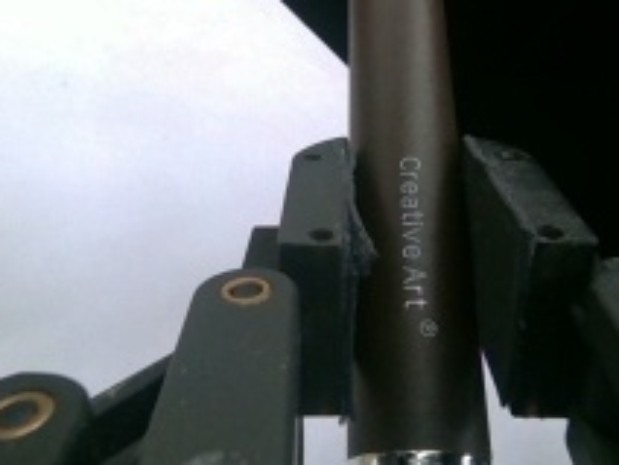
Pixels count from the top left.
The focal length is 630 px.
| measured depth of the spot at (480, 425) | 0.081 m |
| line length the spot at (182, 36) to the spot at (392, 89) | 0.282 m |
| the spot at (56, 194) depth (from camera) | 0.221 m |
| measured distance the spot at (334, 200) to the spot at (524, 399) | 0.035 m |
| the spot at (334, 200) depth (from camera) | 0.085 m |
| the spot at (129, 428) range from camera | 0.070 m |
| the spot at (524, 399) depth value | 0.080 m |
| sensor-to-spot at (392, 89) distance | 0.100 m |
